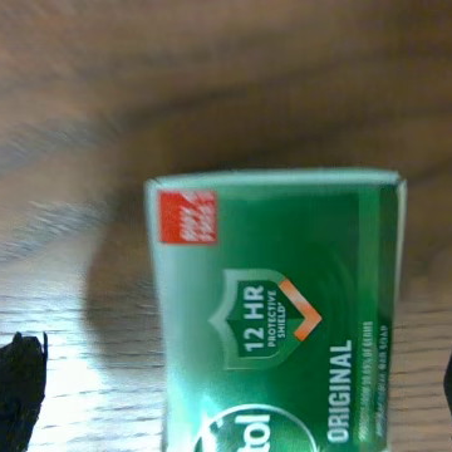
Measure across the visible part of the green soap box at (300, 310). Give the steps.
Physical span ≈ 4.9 cm
Endpoints: (161, 310), (393, 310)
Apparent span = 393 − 161 = 232 px
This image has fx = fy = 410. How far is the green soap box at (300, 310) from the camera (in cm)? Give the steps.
Distance from the camera = focal length × physical span ÷ apparent span = 410 × 4.9 ÷ 232 = 8.7 cm
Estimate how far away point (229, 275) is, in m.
0.083
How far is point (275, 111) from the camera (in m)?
0.107
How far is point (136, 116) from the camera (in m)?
0.105
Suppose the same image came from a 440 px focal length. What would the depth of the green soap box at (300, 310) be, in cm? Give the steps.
Distance from the camera = focal length × physical span ÷ apparent span = 440 × 4.9 ÷ 232 = 9.3 cm
